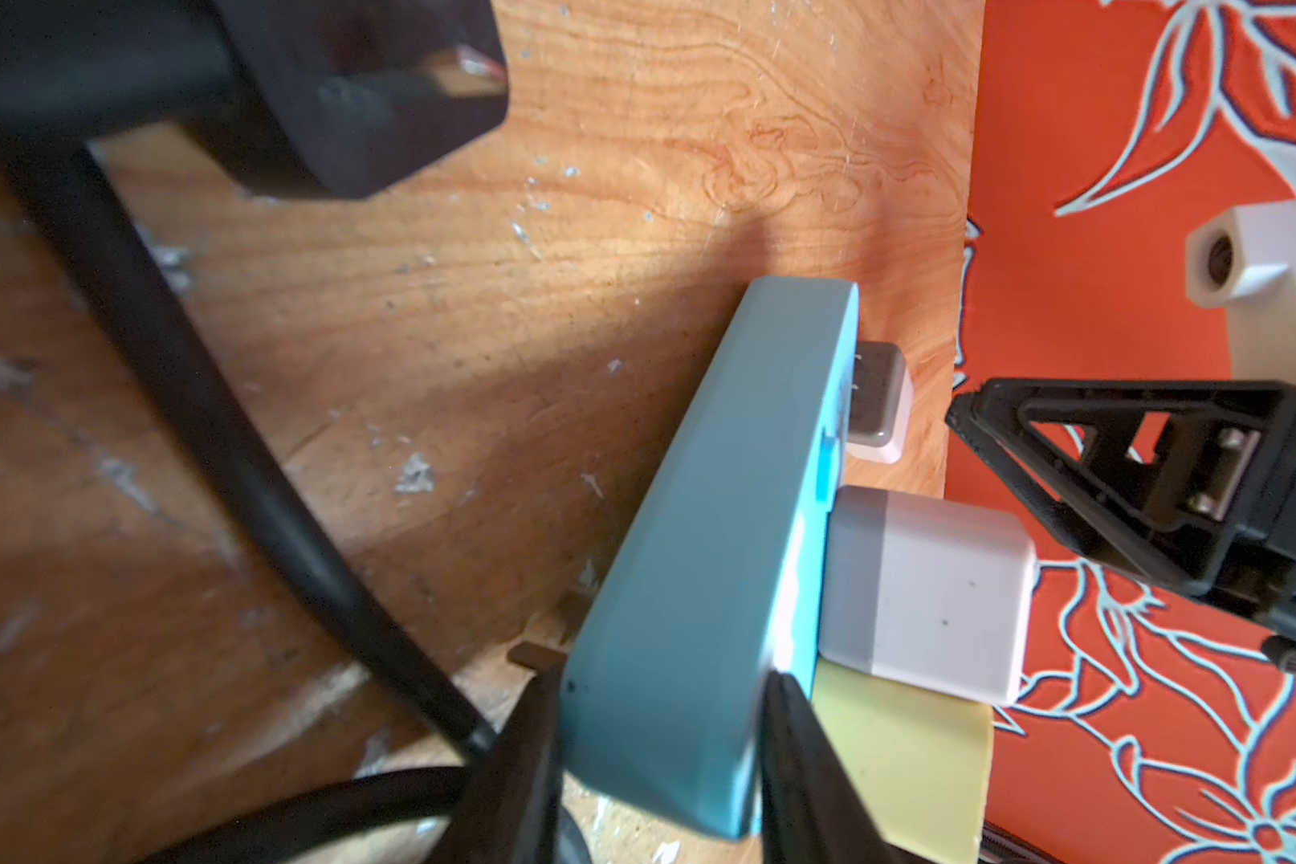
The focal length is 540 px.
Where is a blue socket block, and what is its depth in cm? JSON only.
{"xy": [702, 617], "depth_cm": 8.7}
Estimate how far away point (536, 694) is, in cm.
7.8
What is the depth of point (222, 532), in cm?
6.7
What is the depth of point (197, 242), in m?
0.059
